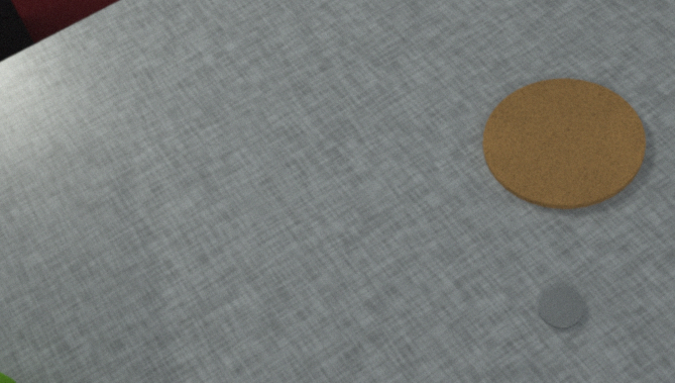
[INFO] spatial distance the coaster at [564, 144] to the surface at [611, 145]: 1 inch.
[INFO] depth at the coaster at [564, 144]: 26 inches.
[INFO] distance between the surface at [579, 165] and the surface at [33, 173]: 14 inches.
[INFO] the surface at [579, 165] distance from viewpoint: 25 inches.
